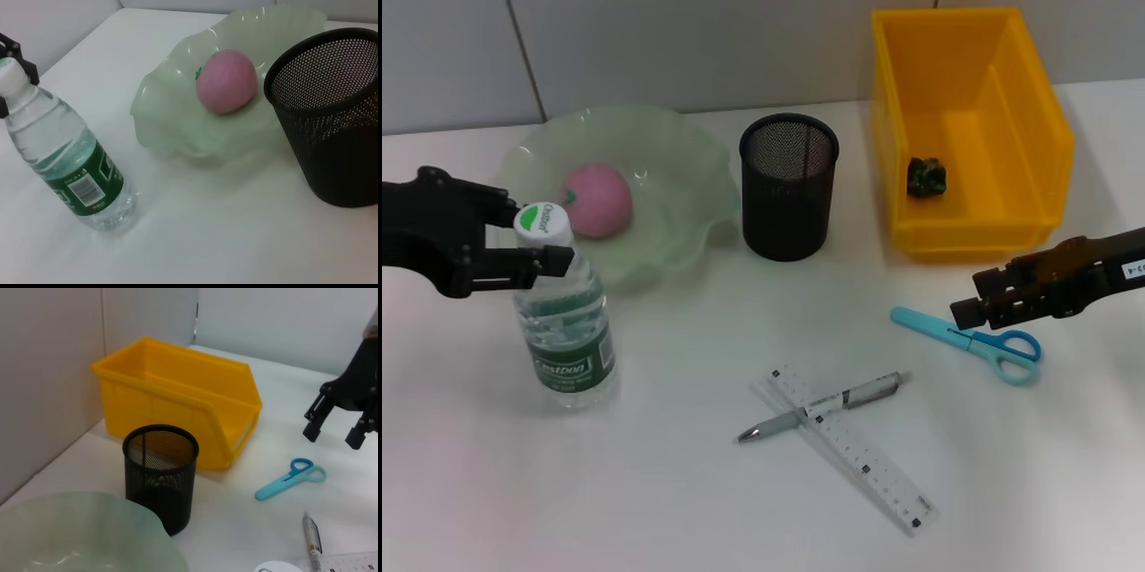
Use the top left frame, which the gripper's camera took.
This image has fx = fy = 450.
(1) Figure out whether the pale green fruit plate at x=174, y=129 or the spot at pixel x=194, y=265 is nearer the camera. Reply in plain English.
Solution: The nearer one is the spot at pixel x=194, y=265.
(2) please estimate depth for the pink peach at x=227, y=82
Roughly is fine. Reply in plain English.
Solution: Maybe 0.45 m.
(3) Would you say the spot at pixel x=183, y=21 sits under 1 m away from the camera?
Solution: yes
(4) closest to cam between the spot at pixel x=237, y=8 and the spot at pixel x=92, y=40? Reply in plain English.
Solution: The spot at pixel x=237, y=8 is nearer the lens.
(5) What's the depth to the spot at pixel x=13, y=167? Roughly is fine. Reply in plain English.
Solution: The depth is 0.63 m.
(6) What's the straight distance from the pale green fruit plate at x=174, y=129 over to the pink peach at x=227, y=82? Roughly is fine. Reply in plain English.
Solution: Best guess: 0.08 m.
